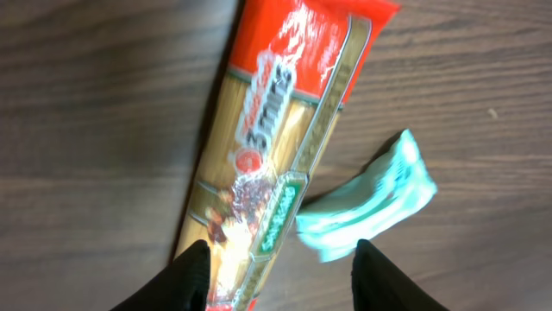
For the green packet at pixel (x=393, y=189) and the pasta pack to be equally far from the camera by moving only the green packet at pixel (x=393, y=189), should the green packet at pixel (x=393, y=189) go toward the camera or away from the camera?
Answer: Toward the camera.
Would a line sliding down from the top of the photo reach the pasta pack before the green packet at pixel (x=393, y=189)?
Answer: Yes.
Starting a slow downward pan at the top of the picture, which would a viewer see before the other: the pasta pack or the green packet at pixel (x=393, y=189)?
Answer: The pasta pack.
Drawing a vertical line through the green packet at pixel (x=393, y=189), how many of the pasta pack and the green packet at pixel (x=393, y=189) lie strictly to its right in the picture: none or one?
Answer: None.
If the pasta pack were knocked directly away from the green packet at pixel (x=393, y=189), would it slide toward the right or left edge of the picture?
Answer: Left.
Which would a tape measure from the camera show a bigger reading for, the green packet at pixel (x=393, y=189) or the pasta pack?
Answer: The green packet.
